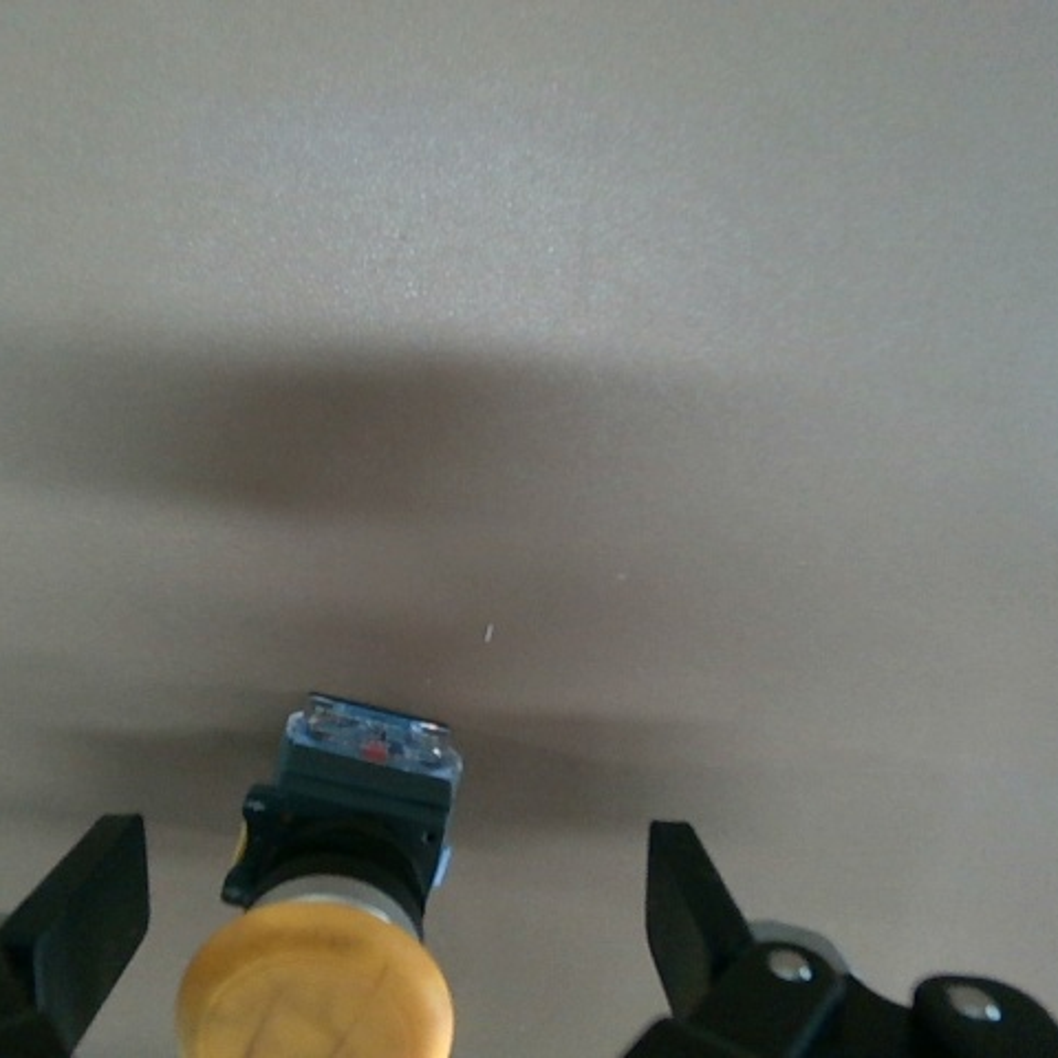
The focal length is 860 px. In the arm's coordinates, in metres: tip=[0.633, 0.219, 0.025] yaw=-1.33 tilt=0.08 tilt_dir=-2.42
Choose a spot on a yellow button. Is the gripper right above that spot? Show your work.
Yellow button: at (314, 992)
Where the gripper would land: (405, 842)
Error right in the picture ~ -0.011 m
Error up in the picture ~ 0.008 m (measured in the arm's xy plane; from this camera angle, the point appears below the landing spot)
Picture right, in the arm's axes = (cos(yaw), sin(yaw)) = (cos(-1.33), sin(-1.33)) = (0.238, -0.971)
Picture up, in the arm's axes = (-sin(yaw), cos(yaw)) = (0.971, 0.238)
Move = error right * picture right + error up * picture up = -0.011 * (0.238, -0.971) + 0.008 * (0.971, 0.238) = (0.005, 0.013) m
Goal = tip + move = (0.633, 0.219) + (0.005, 0.013) = (0.638, 0.232) m
Distance to move = sqrt(0.005**2 + 0.013**2) = 0.014 m
Lined up (within 0.02 m)? 0.014 < 0.02, so yes
